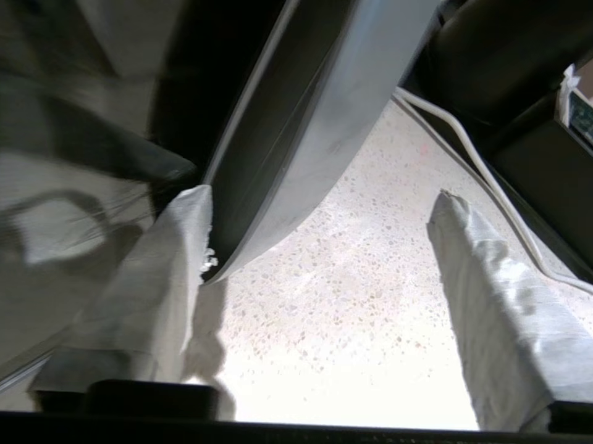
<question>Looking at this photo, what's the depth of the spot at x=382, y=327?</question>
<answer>Close to 33.2 cm.</answer>
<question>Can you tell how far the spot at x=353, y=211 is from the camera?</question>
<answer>Maybe 37.0 cm.</answer>
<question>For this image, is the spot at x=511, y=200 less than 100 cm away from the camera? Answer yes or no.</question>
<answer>yes</answer>
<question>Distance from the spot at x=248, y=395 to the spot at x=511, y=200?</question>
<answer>I'd say 35.8 cm.</answer>
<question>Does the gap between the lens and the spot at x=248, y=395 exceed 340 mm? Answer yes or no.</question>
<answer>no</answer>
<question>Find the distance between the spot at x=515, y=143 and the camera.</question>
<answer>It's roughly 43.6 cm from the lens.</answer>
